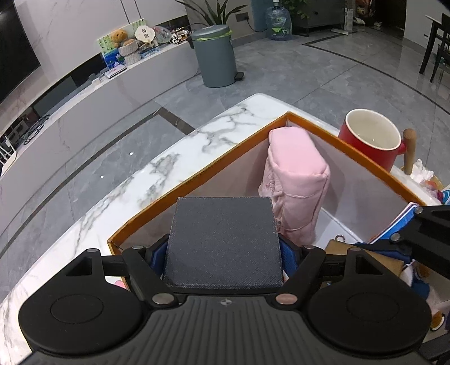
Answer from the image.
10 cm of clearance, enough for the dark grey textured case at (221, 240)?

yes

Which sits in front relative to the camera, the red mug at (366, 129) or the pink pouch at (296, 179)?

the pink pouch

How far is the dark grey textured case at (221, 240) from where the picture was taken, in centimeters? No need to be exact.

12 cm

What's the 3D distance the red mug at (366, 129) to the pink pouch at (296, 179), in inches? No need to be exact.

7 in

